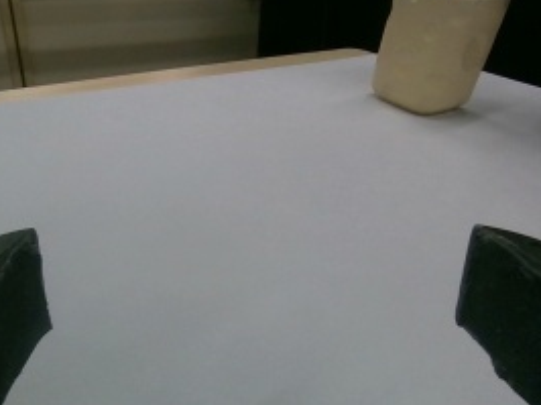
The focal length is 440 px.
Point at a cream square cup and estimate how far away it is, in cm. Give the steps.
Position in the image: (442, 27)
Edges: (385, 33), (485, 61)
Size in pixels = √((485 − 385)² + (61 − 33)²) = 104 px
Actual size ≈ 9.8 cm
Depth = focal length × actual size / size in pixels = 440 × 9.8 / 104 = 41.5 cm
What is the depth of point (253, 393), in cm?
17.1
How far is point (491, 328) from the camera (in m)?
0.085
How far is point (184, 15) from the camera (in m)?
1.660
